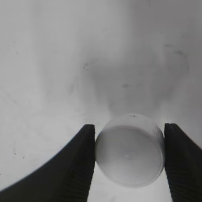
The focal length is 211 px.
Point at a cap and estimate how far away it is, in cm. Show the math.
Location: (129, 153)
Edges: (130, 114), (130, 187)
Apparent size = 187 - 114 = 73 px
Physical size ≈ 4.0 cm
Depth = focal length * physical size / apparent size = 211 * 4.0 / 73 = 11.6 cm
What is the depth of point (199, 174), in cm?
7.2
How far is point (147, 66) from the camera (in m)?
0.133
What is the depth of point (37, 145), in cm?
15.5
